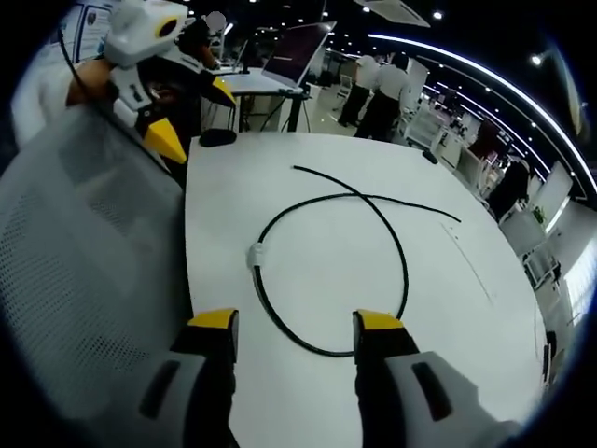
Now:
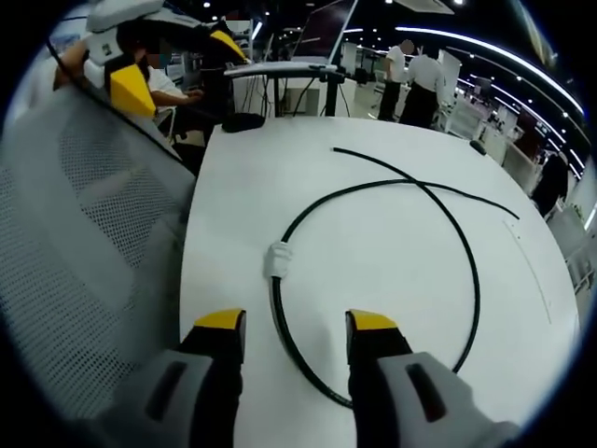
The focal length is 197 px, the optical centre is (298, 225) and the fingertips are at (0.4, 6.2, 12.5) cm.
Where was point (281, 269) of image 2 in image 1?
[260, 261]
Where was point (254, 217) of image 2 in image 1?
[235, 223]
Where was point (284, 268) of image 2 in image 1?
[263, 260]
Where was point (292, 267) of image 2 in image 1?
[268, 258]
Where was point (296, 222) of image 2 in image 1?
[268, 226]
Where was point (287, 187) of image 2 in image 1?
[256, 199]
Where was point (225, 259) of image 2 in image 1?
[218, 255]
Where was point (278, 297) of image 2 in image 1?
[260, 279]
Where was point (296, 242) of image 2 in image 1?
[268, 242]
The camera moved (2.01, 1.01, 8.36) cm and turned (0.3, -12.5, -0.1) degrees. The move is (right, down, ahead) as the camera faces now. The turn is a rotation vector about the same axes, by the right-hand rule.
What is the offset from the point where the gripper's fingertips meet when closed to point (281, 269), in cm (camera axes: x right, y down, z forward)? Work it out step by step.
Same point in image 1: (260, 261)
Lens distortion: small
With the camera's turn undone = (260, 261) rotated by (-0.3, 12.5, 0.1) degrees = (303, 261)
Shift in x = 303 - 281 = 22 px
Pixels from centre = 303 - 298 = 5 px
Depth = (focal length * move right - pixels from centre * move ahead) / shift = (197 * 2.01 - 5 * 8.36) / 22 = (395.97 - 41.8) / 22 = 354.17 / 22 = 16.1 cm
Right of the camera ~ -1.5 cm
Down from the camera ~ 3.7 cm
From the fingertips = (right, down, depth) - fingertips = (-1.5, 3.7, 16.1) - (0.4, 6.2, 12.5) = (-1.9, -2.5, 3.6) cm
Between the fingers? no
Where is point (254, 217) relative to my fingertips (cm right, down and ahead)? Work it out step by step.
Same point in image 1: (235, 223)
Lens distortion: too large to triangulate
Depth ~ 21.9 cm
Right of the camera ~ -5.1 cm
Down from the camera ~ -0.9 cm
From the fingertips = (right, down, depth) - fingertips = (-5.1, -0.9, 21.9) - (0.4, 6.2, 12.5) = (-5.5, -7.1, 9.4) cm
Between the fingers? no
